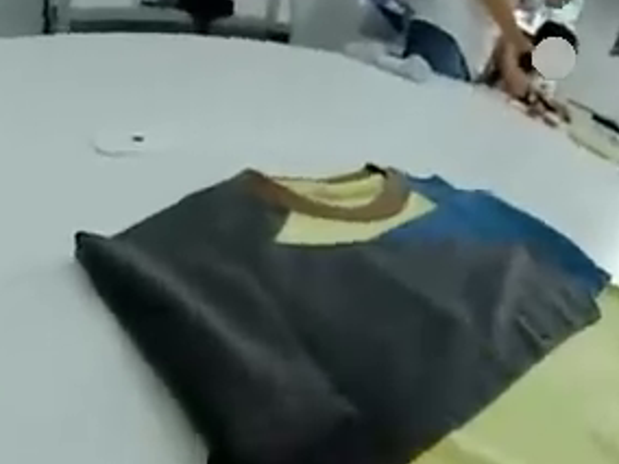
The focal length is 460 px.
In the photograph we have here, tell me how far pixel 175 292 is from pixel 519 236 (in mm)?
278

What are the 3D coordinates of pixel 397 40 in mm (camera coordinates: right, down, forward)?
(734, -1532, 3433)

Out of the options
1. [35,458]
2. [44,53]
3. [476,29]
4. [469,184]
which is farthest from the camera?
[476,29]

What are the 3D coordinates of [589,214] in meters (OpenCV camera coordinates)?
(0.359, -0.034, 0.513)

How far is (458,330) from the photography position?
0.216 m

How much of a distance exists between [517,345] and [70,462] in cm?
21.2

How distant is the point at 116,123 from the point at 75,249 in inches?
7.78

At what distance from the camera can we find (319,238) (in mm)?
260

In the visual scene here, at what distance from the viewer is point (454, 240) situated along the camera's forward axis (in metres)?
0.303

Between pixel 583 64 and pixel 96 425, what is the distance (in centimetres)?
624.8

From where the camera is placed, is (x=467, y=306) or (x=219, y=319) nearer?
(x=219, y=319)

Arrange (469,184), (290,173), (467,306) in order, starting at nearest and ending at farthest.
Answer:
(467,306) → (290,173) → (469,184)

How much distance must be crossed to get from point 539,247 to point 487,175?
0.561ft

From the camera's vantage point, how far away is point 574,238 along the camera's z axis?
40.8 centimetres

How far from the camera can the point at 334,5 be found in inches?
87.94

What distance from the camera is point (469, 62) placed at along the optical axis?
1.439m

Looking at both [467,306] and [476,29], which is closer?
[467,306]

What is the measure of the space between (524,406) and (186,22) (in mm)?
2089

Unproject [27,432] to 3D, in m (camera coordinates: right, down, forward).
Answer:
(-0.088, 0.062, 0.116)

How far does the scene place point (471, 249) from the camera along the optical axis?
30.0cm

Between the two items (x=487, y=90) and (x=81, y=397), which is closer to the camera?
(x=81, y=397)

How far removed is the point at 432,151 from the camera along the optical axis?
1.654 feet

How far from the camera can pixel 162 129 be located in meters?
0.361
